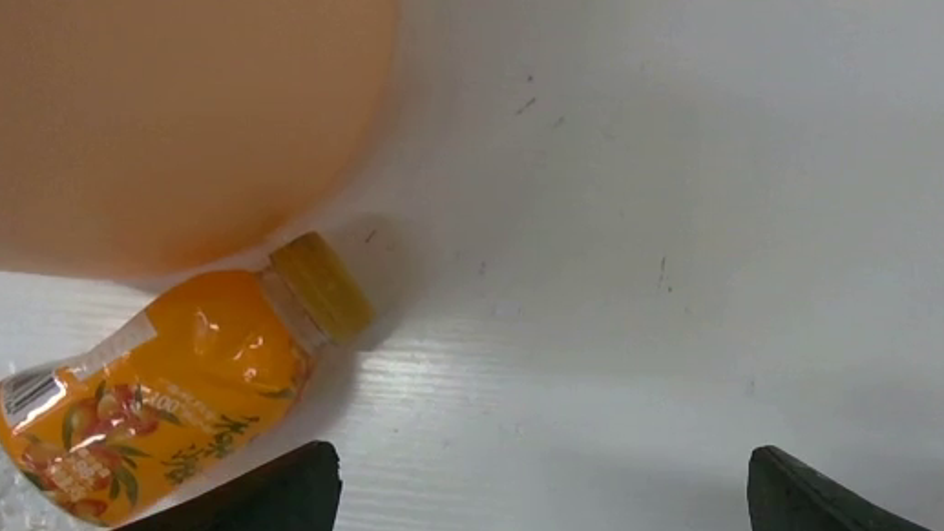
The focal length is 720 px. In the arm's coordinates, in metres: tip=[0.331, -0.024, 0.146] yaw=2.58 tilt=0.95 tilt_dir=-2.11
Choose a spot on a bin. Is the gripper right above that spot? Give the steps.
Bin: at (168, 83)
Where the gripper would land: (565, 443)
Offset right in the picture ≈ -0.087 m
Offset up in the picture ≈ 0.086 m
Picture right, in the arm's axes = (cos(yaw), sin(yaw)) = (cos(2.58), sin(2.58)) = (-0.846, 0.533)
Picture up, in the arm's axes = (-sin(yaw), cos(yaw)) = (-0.533, -0.846)
Move = offset right · picture right + offset up · picture up = -0.087 · (-0.846, 0.533) + 0.086 · (-0.533, -0.846) = (0.028, -0.119) m
New position = tip + move = (0.331, -0.024) + (0.028, -0.119) = (0.359, -0.143) m
Length of the move = √(0.028² + (-0.119)²) = 0.122 m
Lined up (within 0.02 m)? 0.122 ≥ 0.02, so no
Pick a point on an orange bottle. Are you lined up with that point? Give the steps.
Orange bottle: at (159, 393)
Where the gripper would land: (565, 443)
Offset right in the picture ≈ -0.125 m
Offset up in the picture ≈ 0.016 m
Picture right, in the arm's axes = (cos(yaw), sin(yaw)) = (cos(2.58), sin(2.58)) = (-0.846, 0.533)
Picture up, in the arm's axes = (-sin(yaw), cos(yaw)) = (-0.533, -0.846)
Move = offset right · picture right + offset up · picture up = -0.125 · (-0.846, 0.533) + 0.016 · (-0.533, -0.846) = (0.097, -0.080) m
New position = tip + move = (0.331, -0.024) + (0.097, -0.080) = (0.428, -0.104) m
Length of the move = √(0.097² + (-0.080)²) = 0.126 m
Lined up (within 0.02 m)? 0.126 ≥ 0.02, so no
